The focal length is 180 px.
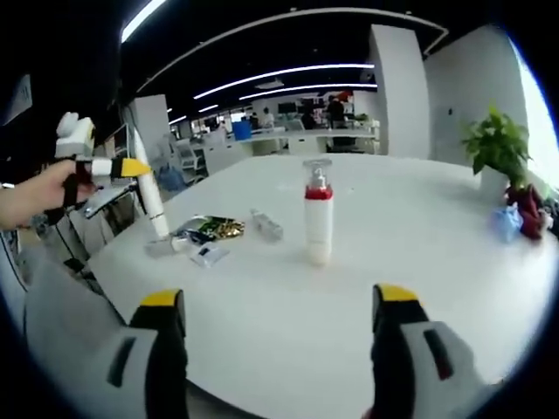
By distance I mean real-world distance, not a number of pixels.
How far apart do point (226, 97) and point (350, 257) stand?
20.453 feet

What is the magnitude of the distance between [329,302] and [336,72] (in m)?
6.113

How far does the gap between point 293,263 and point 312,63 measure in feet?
16.639

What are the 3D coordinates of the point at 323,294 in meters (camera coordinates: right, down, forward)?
(0.064, 0.123, 0.233)

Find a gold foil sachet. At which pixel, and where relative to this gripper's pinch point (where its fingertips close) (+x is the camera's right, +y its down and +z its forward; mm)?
[214, 229], offset (-166, -4, 297)

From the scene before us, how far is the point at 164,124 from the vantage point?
3788mm

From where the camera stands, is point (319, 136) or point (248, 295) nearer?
point (248, 295)

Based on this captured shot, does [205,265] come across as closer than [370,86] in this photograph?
Yes

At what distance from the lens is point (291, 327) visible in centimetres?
19.3

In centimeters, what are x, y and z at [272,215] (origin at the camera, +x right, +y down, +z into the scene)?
(-1.5, 1.8, 46.3)

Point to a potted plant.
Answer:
(498, 148)

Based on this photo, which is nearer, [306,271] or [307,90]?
[306,271]

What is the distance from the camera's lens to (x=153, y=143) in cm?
357.0

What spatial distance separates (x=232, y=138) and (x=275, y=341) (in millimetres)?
3420

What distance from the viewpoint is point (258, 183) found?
695 millimetres

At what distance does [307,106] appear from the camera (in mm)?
4304

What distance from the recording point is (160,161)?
11.814 feet

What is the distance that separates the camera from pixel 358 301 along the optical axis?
0.210 m

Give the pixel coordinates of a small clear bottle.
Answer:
(265,225)

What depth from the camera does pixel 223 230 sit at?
1.366 ft

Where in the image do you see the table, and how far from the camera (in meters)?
(419,227), 0.320 meters
